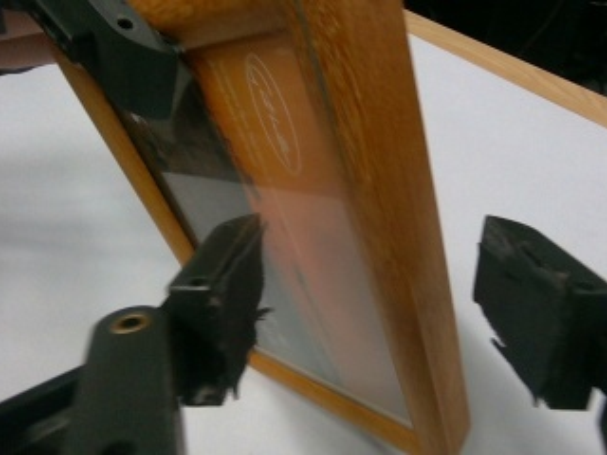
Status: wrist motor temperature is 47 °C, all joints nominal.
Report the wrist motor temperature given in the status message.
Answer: 47 °C
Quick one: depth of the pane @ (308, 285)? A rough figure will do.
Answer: 14 cm
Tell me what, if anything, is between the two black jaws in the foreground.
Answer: The edge of a wooden picture frame is between the jaws, but it isn't clear that they are touching it.
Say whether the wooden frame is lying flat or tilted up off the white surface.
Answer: The wooden frame is tilted up off the white surface.
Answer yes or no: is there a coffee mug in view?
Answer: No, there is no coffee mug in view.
